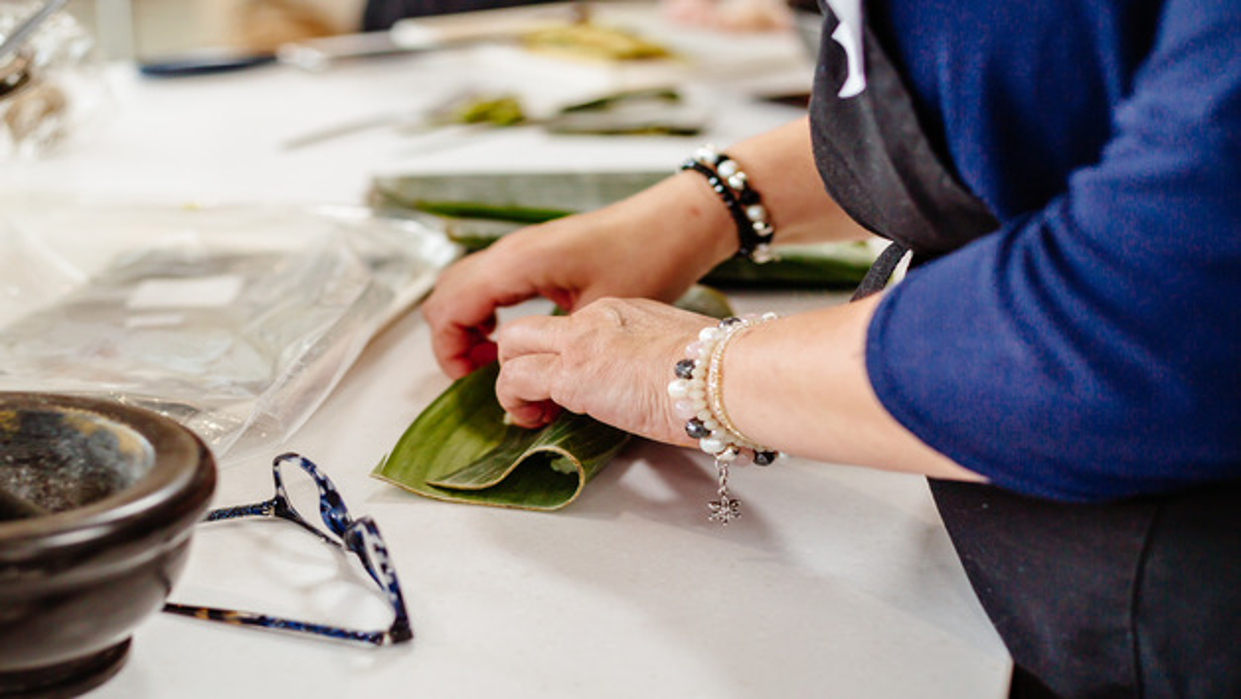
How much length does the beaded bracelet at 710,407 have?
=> 90mm.
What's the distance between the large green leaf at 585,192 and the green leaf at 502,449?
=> 378mm.
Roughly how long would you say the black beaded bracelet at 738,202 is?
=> 76mm.
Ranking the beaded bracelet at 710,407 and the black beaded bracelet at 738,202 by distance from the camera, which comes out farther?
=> The black beaded bracelet.
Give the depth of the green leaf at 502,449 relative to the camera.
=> 956mm.
